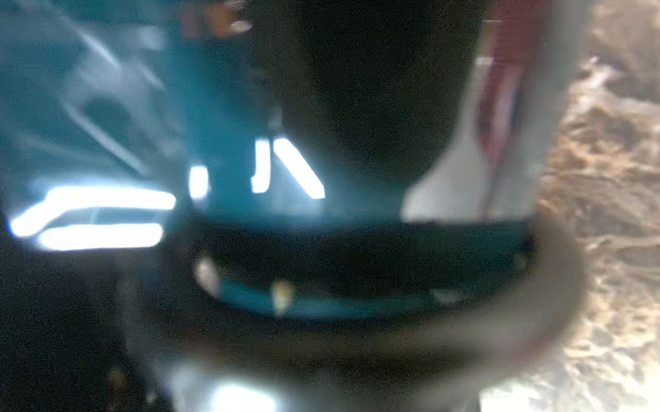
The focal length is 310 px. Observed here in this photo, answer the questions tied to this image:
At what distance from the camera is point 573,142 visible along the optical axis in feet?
0.22

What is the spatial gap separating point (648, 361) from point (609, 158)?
0.05 metres

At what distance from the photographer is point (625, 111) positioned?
2.47 inches

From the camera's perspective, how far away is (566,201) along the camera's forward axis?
2.84 inches

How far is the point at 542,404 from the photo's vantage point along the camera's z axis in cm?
8.7

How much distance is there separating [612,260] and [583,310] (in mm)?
15

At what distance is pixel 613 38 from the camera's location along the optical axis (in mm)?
61

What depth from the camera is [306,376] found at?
83mm

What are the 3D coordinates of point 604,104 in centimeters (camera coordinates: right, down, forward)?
(6.4, -2.2, 6.4)

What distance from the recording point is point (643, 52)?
59 millimetres

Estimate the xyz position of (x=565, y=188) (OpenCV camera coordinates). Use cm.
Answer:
(6.0, -0.4, 7.1)

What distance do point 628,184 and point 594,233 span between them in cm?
1.3

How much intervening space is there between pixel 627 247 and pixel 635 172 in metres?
0.02

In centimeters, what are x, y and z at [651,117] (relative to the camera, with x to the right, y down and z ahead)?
(7.2, -1.9, 6.1)

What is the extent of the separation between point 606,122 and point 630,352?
5.8cm

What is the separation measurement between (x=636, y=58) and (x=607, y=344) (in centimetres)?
6.8

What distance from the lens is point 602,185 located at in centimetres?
6.8

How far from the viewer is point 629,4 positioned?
0.06 m
